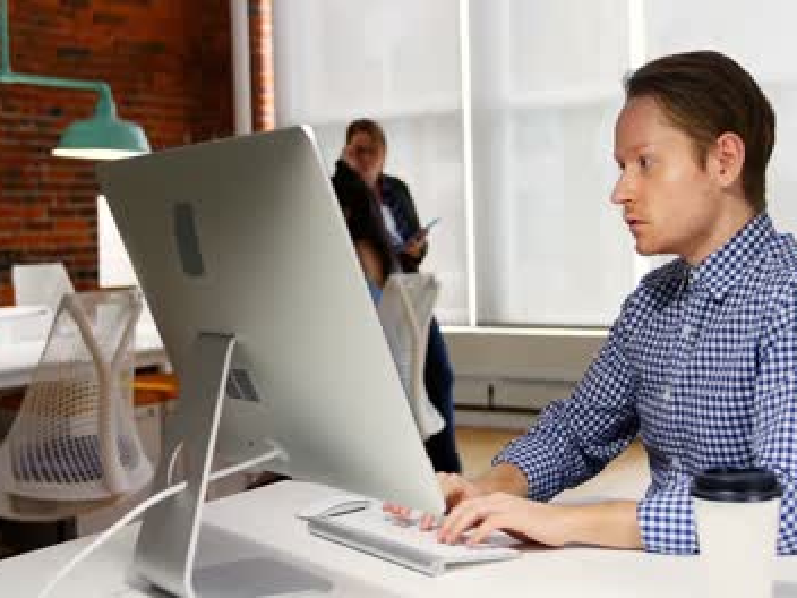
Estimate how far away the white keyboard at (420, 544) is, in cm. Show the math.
Edges: (311, 510), (505, 560)
True size: about 22.1 cm
Apparent size = sqrt((505 - 311)^2 + (560 - 510)^2) = 200 px
Focal length: about 1130 px
Distance = focal length * true size / apparent size = 1130 * 22.1 / 200 = 124.9 cm
